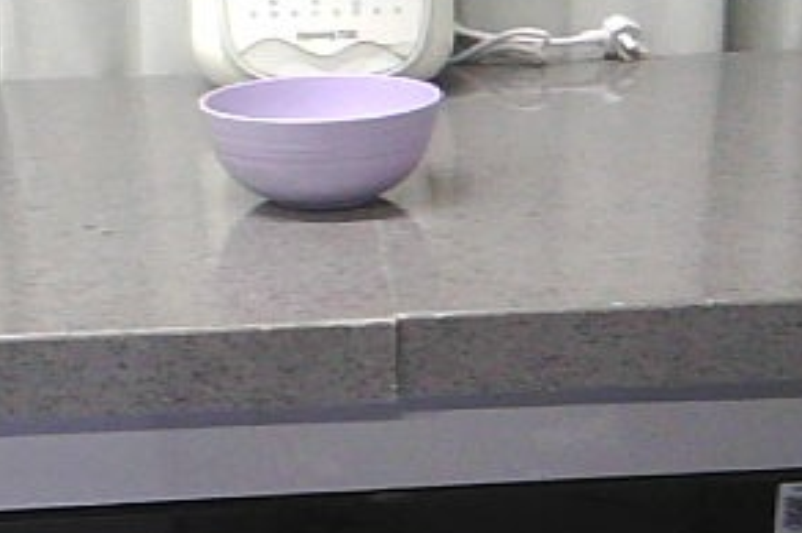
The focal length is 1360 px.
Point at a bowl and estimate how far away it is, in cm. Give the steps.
Position in the image: (308, 141)
Opposite edges: (212, 141), (427, 141)
Size in the image = 427 - 212 = 215 px
Actual size ~ 11.5 cm
Depth = focal length * actual size / size in the image = 1360 * 11.5 / 215 = 72.7 cm
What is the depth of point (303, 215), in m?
0.738
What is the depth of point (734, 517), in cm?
63.8
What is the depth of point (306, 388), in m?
0.591
